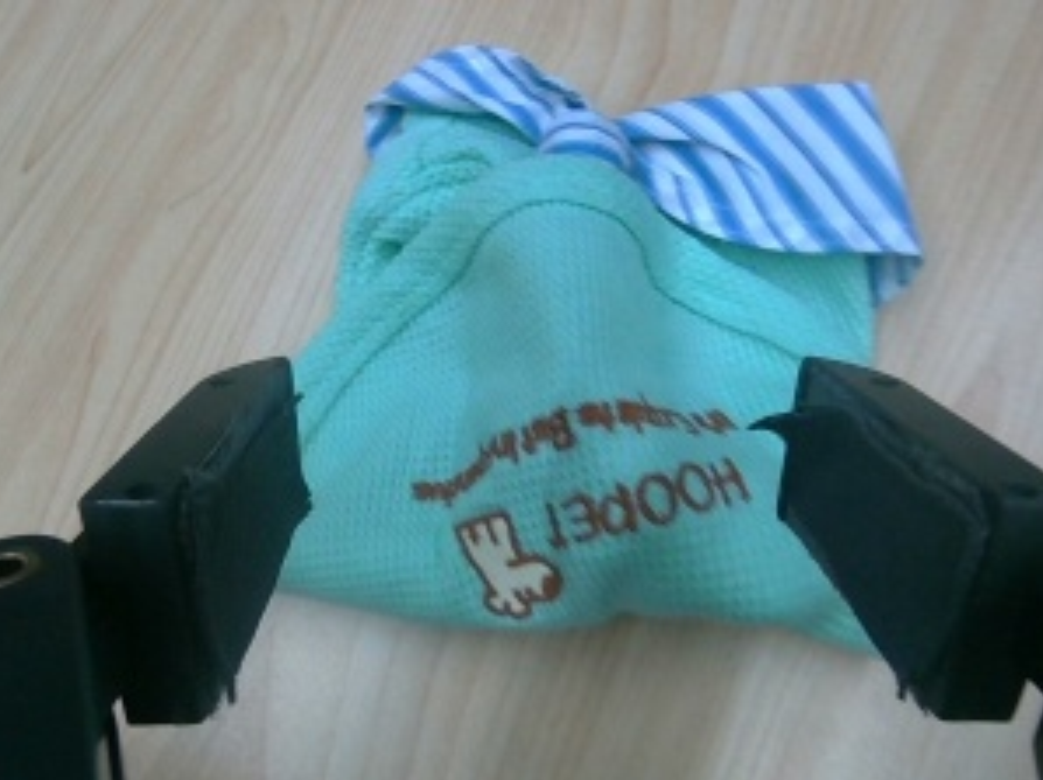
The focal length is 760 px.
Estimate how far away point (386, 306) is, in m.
0.19
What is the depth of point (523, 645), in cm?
18.3
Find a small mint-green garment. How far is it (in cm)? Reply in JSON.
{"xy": [589, 435], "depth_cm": 14.2}
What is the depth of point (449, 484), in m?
0.17
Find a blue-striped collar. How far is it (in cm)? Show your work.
Location: (729, 148)
Edges: (424, 61), (907, 204)
Apparent size = √((907 - 424)² + (204 - 61)²) = 504 px
Actual size ≈ 12.7 cm
Distance from the camera = focal length · actual size / apparent size = 760 · 12.7 / 504 = 19.2 cm
